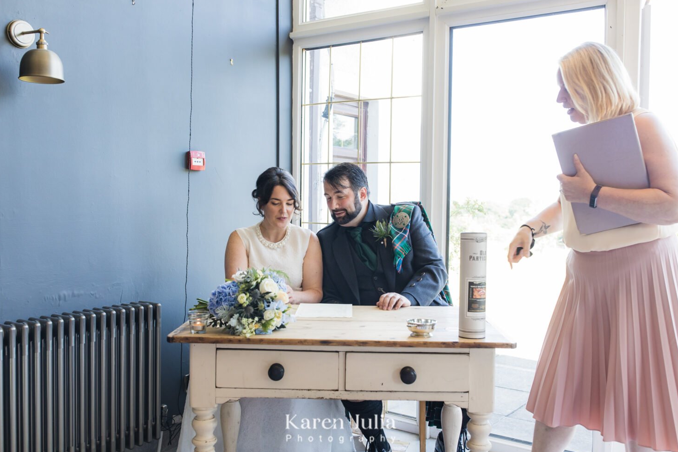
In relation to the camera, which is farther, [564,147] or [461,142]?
[461,142]

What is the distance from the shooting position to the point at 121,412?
215 cm

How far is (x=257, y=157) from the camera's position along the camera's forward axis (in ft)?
10.3

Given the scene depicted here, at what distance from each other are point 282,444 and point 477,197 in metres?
1.58

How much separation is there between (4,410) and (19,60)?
121 centimetres

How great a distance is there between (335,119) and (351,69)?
31 cm

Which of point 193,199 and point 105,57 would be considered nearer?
point 105,57

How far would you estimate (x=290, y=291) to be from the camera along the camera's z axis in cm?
211

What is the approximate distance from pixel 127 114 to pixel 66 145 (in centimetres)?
34

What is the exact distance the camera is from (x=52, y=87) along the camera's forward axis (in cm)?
199

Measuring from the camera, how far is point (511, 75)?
271 cm

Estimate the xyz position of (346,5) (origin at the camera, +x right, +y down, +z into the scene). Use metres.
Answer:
(0.04, -1.32, 3.18)

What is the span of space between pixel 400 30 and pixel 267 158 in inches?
41.8

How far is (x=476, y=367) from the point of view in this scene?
1.52 m

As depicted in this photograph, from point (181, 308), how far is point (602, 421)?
1.91 metres

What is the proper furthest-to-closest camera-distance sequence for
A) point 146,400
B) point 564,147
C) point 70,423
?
point 146,400 → point 70,423 → point 564,147

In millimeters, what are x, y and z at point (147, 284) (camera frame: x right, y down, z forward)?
(-878, 270, 2440)

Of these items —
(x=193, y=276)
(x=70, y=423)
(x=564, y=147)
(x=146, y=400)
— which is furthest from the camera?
(x=193, y=276)

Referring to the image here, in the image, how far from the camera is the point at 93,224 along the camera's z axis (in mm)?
2158

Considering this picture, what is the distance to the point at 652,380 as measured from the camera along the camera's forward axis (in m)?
1.45

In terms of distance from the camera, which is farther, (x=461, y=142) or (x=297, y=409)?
(x=461, y=142)

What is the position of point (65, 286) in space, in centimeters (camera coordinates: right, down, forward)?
(-106, 23, 206)

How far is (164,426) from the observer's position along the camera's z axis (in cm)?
257
